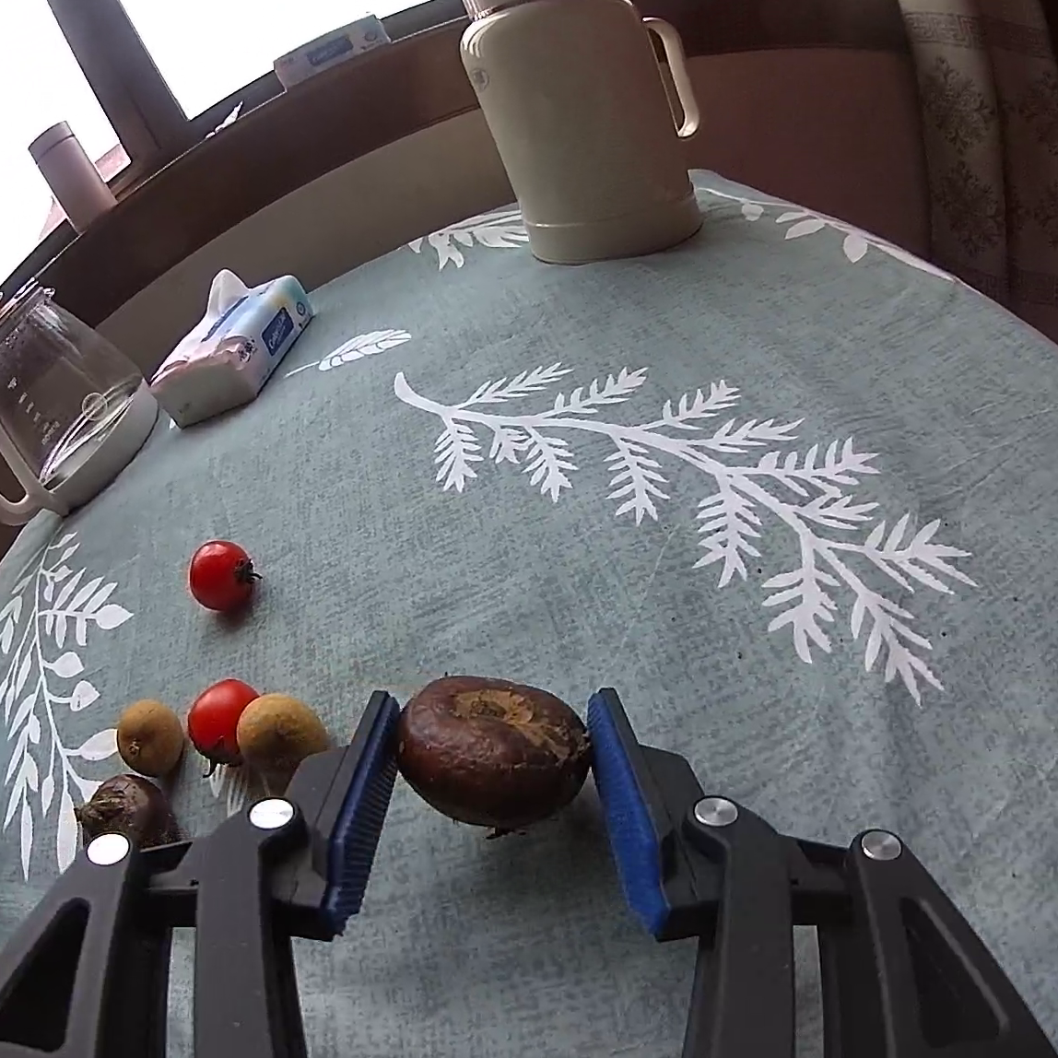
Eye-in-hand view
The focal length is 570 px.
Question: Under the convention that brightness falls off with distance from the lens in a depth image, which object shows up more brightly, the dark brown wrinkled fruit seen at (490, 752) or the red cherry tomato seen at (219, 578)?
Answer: The dark brown wrinkled fruit.

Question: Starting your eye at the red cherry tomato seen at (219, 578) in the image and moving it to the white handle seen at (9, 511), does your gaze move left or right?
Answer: Left.

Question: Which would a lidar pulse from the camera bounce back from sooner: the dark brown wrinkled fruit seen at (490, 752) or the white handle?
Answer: The dark brown wrinkled fruit.

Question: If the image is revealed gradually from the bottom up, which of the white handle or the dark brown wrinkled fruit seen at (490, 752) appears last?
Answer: The white handle.

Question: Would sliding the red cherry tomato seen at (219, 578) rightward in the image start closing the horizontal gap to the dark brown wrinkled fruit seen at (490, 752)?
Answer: Yes.

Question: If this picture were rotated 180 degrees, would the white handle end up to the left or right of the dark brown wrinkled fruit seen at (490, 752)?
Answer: Right.

